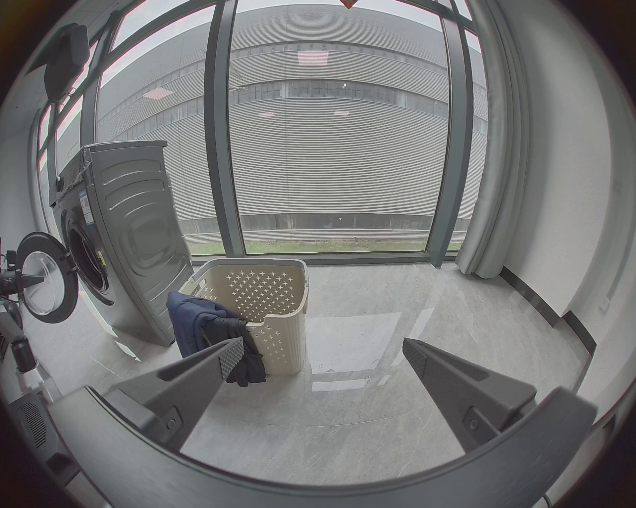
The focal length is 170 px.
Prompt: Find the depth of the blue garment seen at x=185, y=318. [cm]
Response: 33.4cm

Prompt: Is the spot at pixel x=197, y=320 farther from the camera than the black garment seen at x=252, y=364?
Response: No

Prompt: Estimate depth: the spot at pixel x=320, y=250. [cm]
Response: 125.8cm

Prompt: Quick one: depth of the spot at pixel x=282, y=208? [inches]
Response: 43.2in

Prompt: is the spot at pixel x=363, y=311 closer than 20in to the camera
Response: No

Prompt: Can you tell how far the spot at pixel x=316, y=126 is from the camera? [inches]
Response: 33.9in

